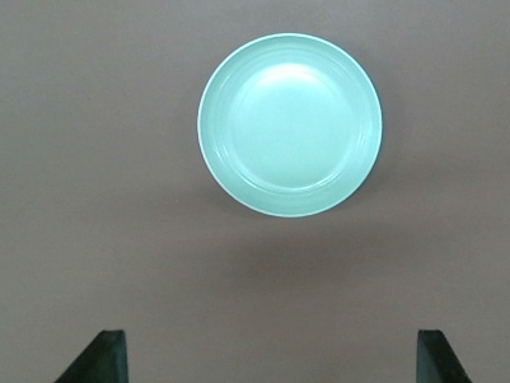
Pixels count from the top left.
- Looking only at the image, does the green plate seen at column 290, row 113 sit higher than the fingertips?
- Yes.
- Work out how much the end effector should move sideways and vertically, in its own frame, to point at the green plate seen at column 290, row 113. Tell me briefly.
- It's 0.5 centimeters left and 7.3 centimeters up.
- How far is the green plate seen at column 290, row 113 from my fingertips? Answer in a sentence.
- From the end effector fingertips to the green plate seen at column 290, row 113 it is 39.7 centimeters.
